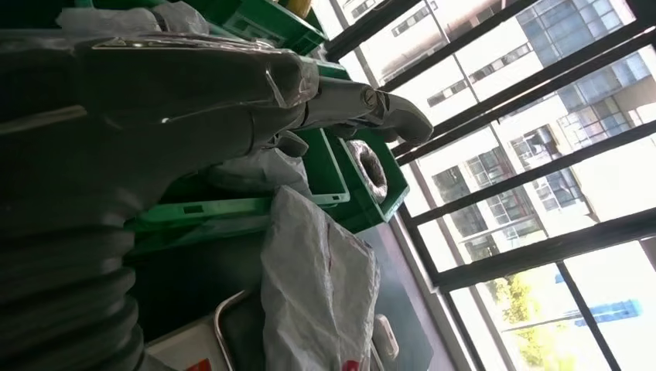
Q1. Estimate how far from the lens the point at (291,252) is. Give it in mm.
A1. approximately 369mm

Q2. Roughly how far is the point at (305,211) from the point at (291,252) in the actual scene? Give it in mm.
A2. approximately 53mm

Q3. How far away from the viewer does the point at (305,211) sit? Give it in mm.
A3. approximately 396mm

